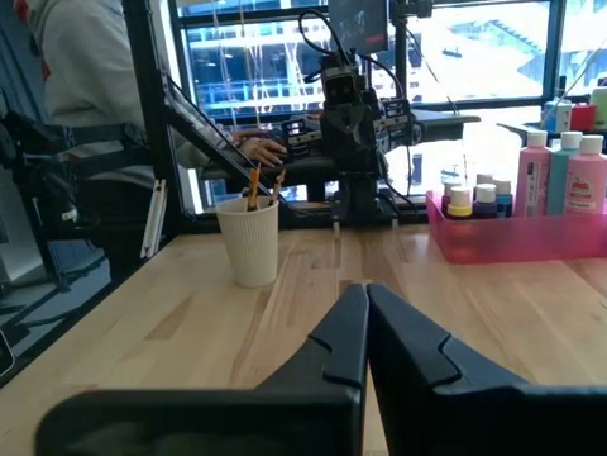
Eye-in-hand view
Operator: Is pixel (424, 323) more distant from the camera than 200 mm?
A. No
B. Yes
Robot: A. No
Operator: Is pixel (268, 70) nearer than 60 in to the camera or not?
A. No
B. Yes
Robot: A. No
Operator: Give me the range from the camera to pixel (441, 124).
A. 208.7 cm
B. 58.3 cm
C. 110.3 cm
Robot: C. 110.3 cm
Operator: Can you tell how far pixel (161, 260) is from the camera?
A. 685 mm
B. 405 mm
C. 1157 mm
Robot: A. 685 mm
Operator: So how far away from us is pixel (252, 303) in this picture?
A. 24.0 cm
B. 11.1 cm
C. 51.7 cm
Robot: C. 51.7 cm
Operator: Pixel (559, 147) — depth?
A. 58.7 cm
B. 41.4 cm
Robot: A. 58.7 cm
